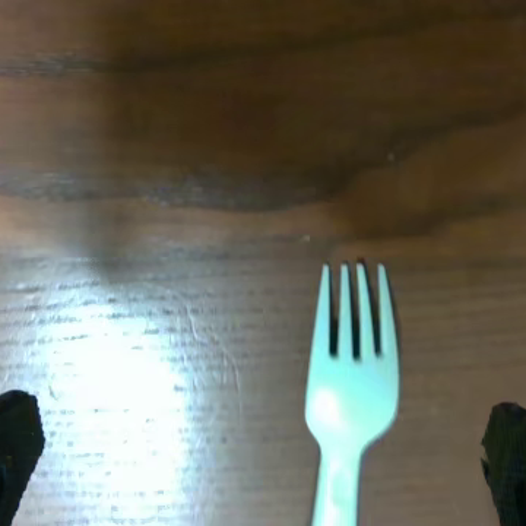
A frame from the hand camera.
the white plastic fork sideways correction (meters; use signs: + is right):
+0.026
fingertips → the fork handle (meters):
0.065
